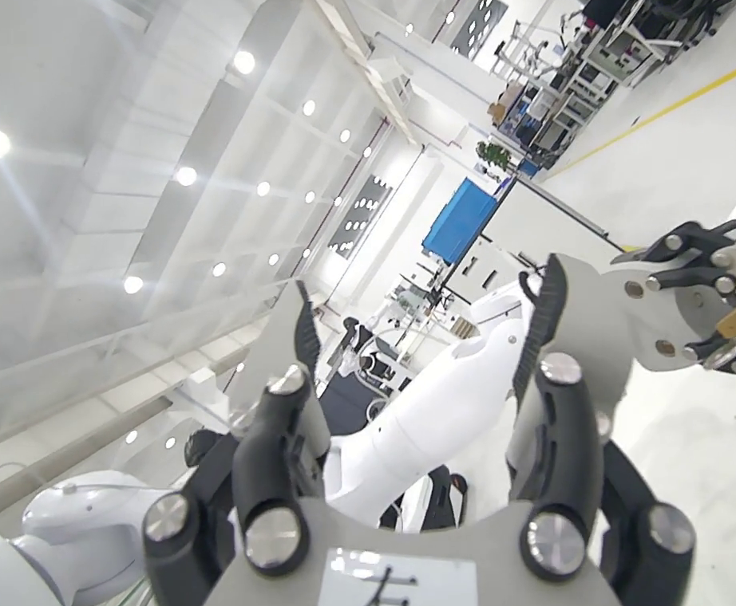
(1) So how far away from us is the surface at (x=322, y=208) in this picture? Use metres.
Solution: 6.208 m.
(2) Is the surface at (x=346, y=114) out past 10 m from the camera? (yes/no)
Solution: No.
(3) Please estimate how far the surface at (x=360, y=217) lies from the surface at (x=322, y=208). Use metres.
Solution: 0.640 m.
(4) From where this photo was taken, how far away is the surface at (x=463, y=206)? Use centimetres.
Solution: 188.5 cm.
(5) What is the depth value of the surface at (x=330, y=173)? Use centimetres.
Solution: 583.7 cm.
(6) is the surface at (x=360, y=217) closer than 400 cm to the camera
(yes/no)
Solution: No.
